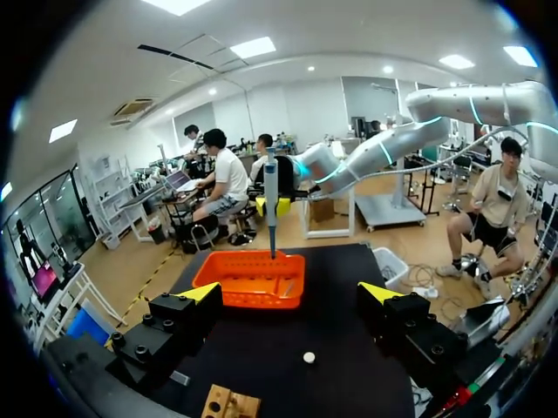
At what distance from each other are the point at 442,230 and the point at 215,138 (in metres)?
2.746

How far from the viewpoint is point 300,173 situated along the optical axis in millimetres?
526

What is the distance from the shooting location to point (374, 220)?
1.932 m

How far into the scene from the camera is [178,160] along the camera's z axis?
272.9 cm

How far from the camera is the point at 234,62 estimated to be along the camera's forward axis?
2311 mm

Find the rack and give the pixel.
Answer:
(230, 404)

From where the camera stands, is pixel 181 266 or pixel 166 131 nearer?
pixel 181 266

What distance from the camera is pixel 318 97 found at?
4129mm

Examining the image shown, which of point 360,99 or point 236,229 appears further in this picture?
point 360,99

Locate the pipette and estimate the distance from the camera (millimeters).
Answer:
[271,187], 323 millimeters

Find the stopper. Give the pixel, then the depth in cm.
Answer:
(309, 357), 28.4 cm

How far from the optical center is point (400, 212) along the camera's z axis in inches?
77.37

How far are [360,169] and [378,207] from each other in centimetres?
192.9

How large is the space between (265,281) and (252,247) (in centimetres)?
156.9

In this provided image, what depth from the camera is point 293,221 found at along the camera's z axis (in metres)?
2.429

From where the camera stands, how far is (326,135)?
12.677ft

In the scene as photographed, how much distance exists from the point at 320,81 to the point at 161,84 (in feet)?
12.585

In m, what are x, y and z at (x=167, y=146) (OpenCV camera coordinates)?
(-3.911, -2.324, 4.821)

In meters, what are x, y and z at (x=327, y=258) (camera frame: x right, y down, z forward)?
(0.129, 0.132, 0.579)

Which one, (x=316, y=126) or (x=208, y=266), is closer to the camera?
(x=208, y=266)

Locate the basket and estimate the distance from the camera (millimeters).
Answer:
[253, 279], 550 millimeters
